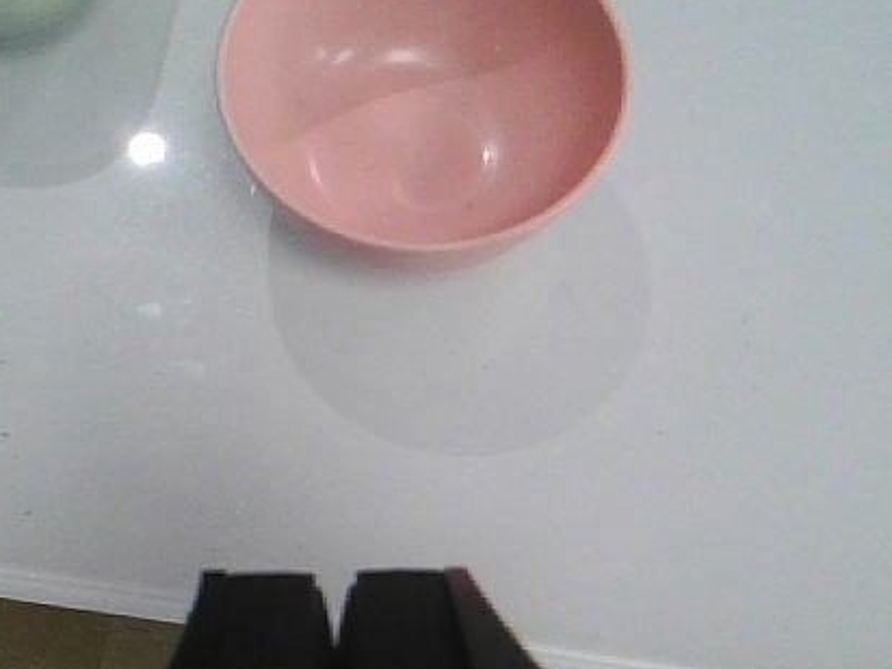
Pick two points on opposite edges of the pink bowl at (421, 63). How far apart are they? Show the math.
Actual size ~ 13.3 cm
Edges: (219, 80), (624, 80)
Apparent size = 624 - 219 = 405 px
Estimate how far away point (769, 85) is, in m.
0.42
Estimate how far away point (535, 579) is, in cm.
34.5
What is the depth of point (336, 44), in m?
0.40
